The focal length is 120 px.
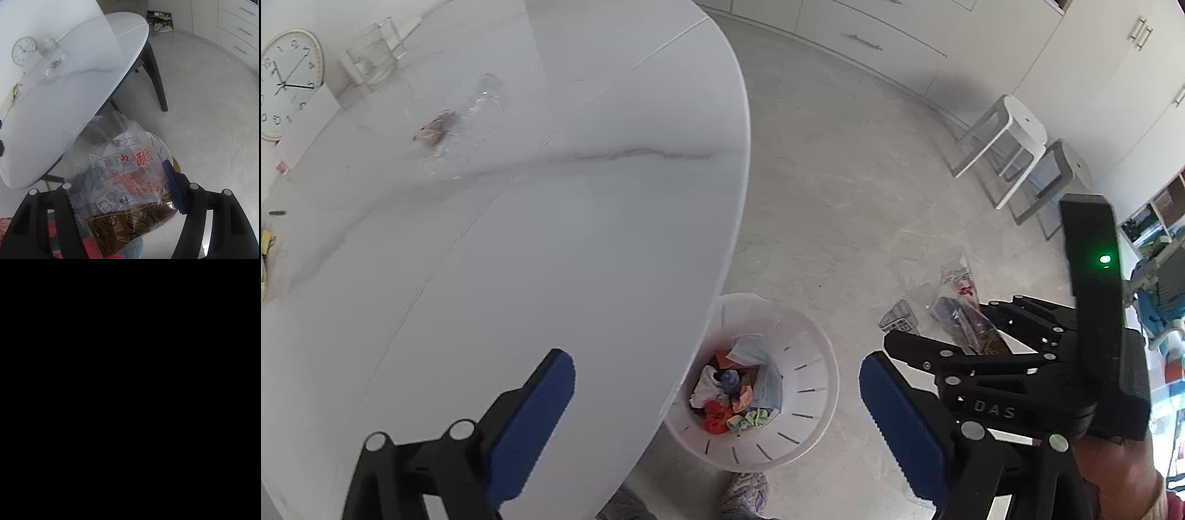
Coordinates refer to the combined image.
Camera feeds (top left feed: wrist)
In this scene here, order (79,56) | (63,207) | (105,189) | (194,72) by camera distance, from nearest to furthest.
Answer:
1. (63,207)
2. (105,189)
3. (79,56)
4. (194,72)

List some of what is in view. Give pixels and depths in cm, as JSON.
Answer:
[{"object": "wrapper", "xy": [122, 179], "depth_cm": 8.3}]

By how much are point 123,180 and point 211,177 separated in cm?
91.8

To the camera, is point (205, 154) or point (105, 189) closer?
point (105, 189)

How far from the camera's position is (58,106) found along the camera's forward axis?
0.28 metres

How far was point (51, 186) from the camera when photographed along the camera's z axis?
1.10 m

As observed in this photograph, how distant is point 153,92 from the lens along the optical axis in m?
1.10

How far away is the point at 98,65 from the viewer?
0.29 metres

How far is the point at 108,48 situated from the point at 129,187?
0.38 meters

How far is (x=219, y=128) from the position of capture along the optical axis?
2.634 ft

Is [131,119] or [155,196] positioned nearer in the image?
[155,196]

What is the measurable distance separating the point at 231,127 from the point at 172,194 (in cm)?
107.2

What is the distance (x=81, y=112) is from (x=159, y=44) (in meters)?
1.70

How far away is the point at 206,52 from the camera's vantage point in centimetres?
111.4

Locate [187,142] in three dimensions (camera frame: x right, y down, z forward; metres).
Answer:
(0.439, 0.099, 0.855)

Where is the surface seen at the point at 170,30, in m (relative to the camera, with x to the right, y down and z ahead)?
(0.669, -1.649, 1.461)

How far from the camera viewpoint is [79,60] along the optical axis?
0.35 m

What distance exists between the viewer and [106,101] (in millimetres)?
235
